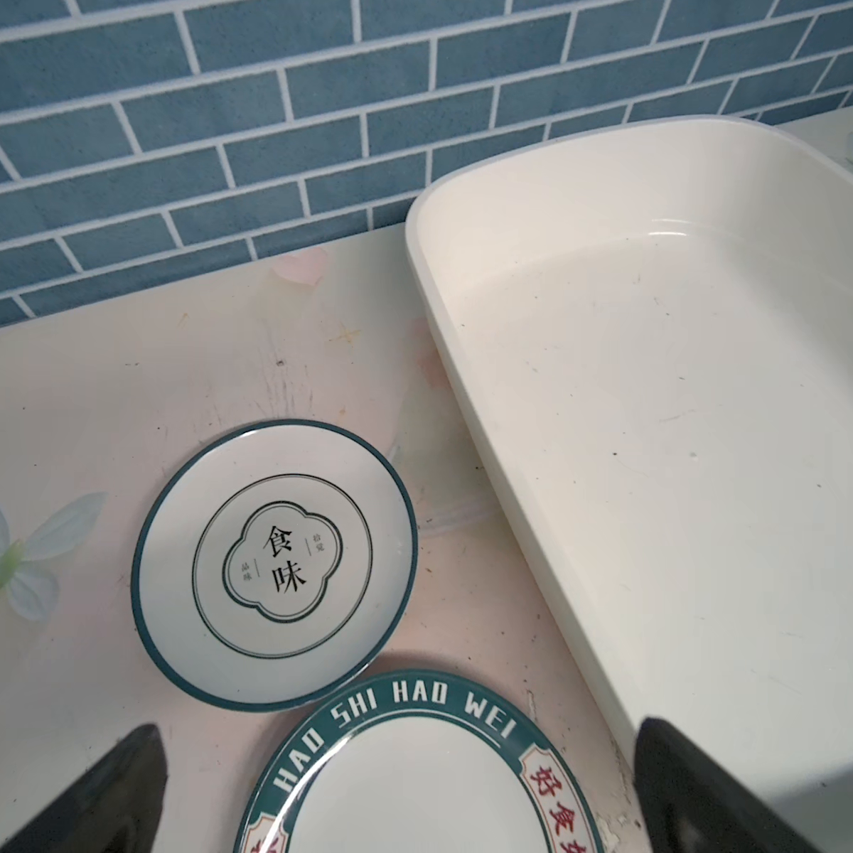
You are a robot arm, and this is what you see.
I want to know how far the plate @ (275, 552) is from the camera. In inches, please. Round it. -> 12in
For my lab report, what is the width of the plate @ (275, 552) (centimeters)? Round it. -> 18cm
